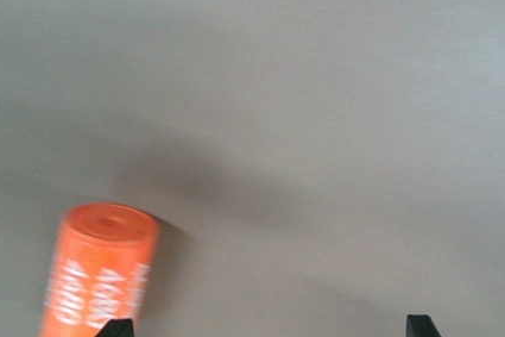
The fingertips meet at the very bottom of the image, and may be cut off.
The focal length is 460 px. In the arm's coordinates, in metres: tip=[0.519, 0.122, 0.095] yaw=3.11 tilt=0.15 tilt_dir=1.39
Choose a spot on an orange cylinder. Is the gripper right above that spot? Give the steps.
Orange cylinder: at (106, 239)
Spot straight below the gripper: (288, 217)
Offset right in the image ≈ -0.088 m
Offset up in the image ≈ 0.004 m
Image right, in the arm's axes = (cos(yaw), sin(yaw)) = (cos(3.11), sin(3.11)) = (-1.000, 0.032)
Image up, in the arm's axes = (-sin(yaw), cos(yaw)) = (-0.032, -1.000)
Move = offset right × image right + offset up × image up = -0.088 × (-1.000, 0.032) + 0.004 × (-0.032, -1.000) = (0.088, -0.007) m
Goal = tip + move = (0.519, 0.122) + (0.088, -0.007) = (0.607, 0.115) m
Distance to move = √(0.088² + (-0.007)²) = 0.088 m
Lined up (within 0.02 m)? 0.088 ≥ 0.02, so no
